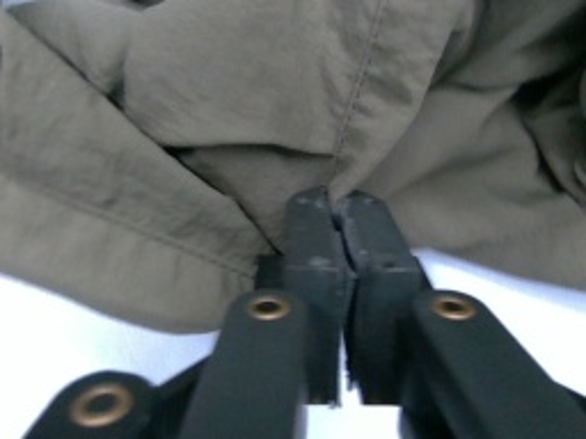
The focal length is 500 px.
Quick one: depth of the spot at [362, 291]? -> 3 inches
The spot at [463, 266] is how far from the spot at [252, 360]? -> 4 inches
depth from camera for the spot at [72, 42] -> 4 inches
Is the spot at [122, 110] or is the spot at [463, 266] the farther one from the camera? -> the spot at [463, 266]
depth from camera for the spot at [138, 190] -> 4 inches
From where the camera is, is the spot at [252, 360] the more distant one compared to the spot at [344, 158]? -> no
